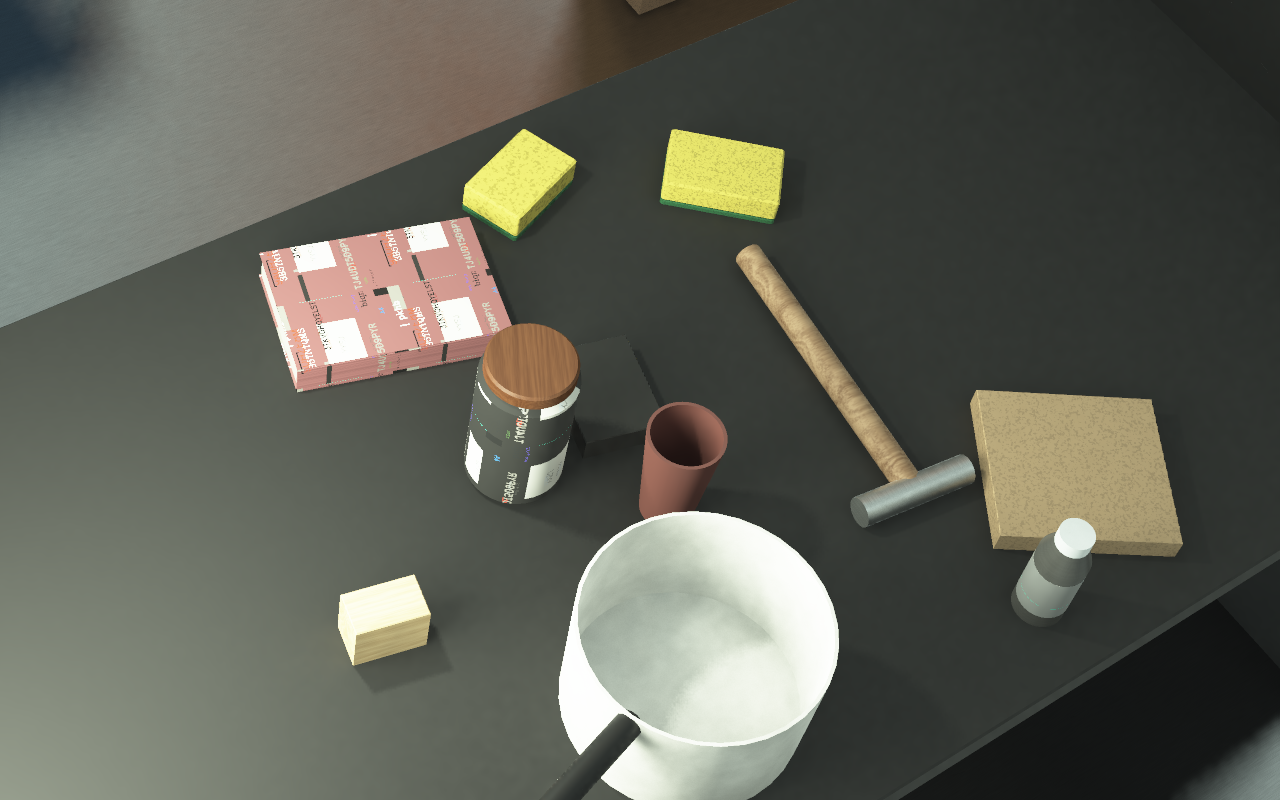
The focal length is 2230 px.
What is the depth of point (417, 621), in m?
1.698
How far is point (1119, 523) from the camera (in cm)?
187.8
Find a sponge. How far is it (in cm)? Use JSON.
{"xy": [722, 176], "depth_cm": 203.0}
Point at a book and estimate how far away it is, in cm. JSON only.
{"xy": [382, 303], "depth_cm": 188.6}
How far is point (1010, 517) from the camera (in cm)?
186.5
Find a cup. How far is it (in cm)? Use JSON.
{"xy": [682, 446], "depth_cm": 181.7}
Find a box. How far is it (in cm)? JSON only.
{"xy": [1074, 470], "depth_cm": 190.4}
